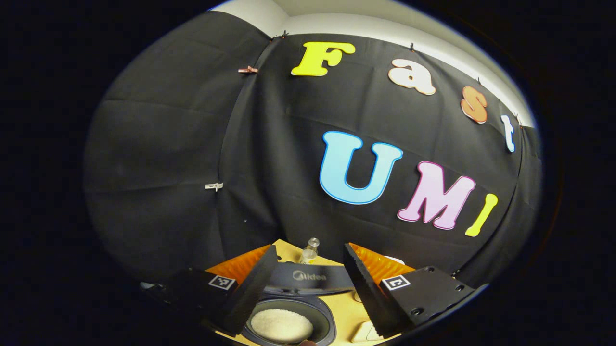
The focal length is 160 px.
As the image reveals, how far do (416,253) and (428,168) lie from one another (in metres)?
0.474

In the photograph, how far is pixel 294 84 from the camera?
0.643 m

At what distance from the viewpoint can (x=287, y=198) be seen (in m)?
0.696

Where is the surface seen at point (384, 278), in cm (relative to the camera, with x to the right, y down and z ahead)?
(5.0, 7.8, 7.0)

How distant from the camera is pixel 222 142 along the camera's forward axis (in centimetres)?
69.7

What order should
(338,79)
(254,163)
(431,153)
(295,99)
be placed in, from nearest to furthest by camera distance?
1. (431,153)
2. (338,79)
3. (295,99)
4. (254,163)

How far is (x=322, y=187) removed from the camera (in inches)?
25.76

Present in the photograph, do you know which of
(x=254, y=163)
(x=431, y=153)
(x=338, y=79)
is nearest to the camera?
(x=431, y=153)

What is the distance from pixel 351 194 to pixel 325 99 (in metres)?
0.486

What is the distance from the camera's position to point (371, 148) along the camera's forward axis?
0.569 m

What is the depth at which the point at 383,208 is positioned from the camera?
1.887ft

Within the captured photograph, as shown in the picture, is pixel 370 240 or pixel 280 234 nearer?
pixel 370 240

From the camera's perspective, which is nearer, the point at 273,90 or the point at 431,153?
the point at 431,153

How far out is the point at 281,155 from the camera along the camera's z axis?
0.683 m

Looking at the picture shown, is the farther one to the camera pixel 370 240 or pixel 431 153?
pixel 370 240

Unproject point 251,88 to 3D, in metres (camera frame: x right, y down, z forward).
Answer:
(-0.313, -0.546, 0.677)

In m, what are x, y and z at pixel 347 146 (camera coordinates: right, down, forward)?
(0.156, -0.134, 0.600)

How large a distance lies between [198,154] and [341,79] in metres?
0.776

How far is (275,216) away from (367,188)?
0.475m

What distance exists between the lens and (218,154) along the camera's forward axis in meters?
0.695

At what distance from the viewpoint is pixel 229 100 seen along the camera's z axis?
629 mm

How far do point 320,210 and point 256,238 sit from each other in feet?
1.543

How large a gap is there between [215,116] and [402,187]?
0.921 m
